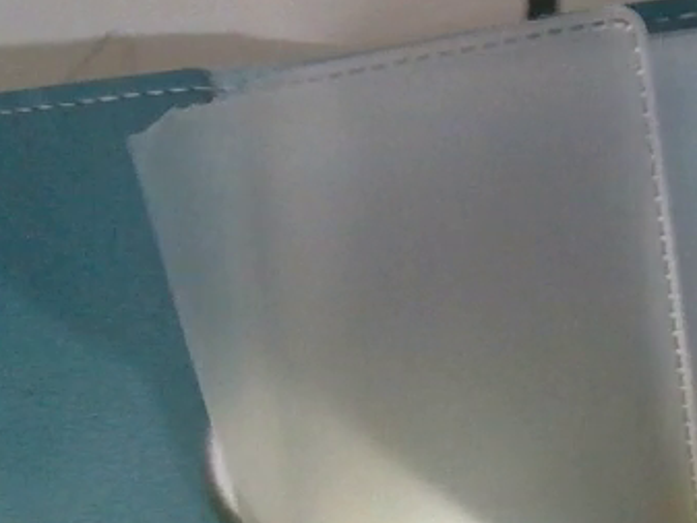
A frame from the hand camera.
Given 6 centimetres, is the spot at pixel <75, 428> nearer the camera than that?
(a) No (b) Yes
(a) No
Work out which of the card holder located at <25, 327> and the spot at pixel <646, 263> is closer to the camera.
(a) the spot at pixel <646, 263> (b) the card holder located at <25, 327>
(a) the spot at pixel <646, 263>
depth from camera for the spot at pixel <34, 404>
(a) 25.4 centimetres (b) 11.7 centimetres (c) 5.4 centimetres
(b) 11.7 centimetres
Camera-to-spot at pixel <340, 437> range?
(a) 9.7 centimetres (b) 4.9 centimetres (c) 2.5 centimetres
(a) 9.7 centimetres
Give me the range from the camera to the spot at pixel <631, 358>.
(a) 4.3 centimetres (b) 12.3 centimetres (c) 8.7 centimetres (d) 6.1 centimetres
(c) 8.7 centimetres
